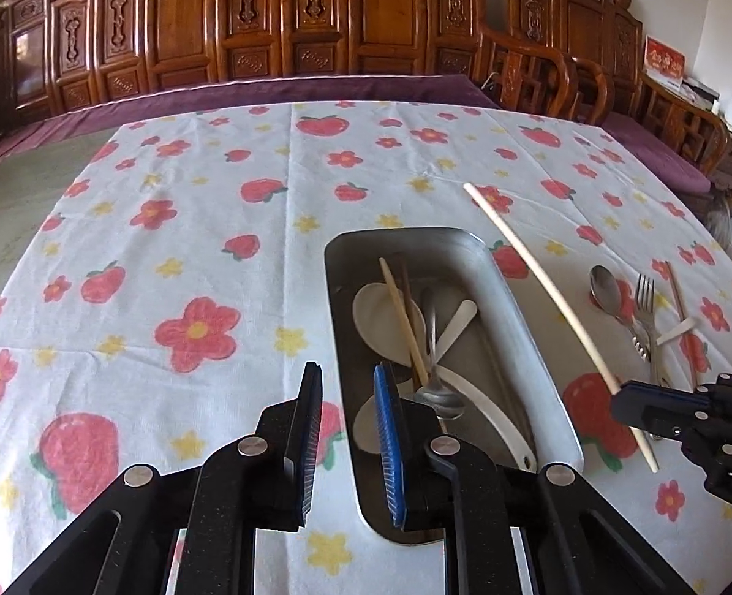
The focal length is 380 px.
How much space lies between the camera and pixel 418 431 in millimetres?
90

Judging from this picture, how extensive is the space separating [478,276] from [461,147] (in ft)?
0.983

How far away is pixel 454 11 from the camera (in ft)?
3.260

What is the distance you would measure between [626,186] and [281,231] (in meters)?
0.546

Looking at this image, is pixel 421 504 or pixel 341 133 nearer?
pixel 421 504

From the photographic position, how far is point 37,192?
1.315 feet

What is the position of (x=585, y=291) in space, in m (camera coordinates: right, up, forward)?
(0.214, 0.003, 0.323)

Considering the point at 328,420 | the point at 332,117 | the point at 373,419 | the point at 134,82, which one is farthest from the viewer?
the point at 134,82

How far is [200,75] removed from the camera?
102.2 centimetres

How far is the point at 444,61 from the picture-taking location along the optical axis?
1.098m

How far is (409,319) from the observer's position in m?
0.259

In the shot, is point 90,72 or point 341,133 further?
point 90,72

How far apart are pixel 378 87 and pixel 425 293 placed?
91.3cm

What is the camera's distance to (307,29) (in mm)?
988

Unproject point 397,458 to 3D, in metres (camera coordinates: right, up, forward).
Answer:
(0.007, -0.037, 0.080)

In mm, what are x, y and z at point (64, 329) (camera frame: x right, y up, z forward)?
(-264, -32, 252)

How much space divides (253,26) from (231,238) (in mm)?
1055

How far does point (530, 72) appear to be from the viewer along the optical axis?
0.812 metres

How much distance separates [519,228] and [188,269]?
338 mm

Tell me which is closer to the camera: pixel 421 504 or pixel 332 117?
pixel 421 504

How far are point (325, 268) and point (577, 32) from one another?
1.542m

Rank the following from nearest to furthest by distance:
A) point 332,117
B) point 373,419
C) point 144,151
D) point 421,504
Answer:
point 421,504, point 373,419, point 144,151, point 332,117

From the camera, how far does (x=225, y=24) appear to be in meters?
0.933
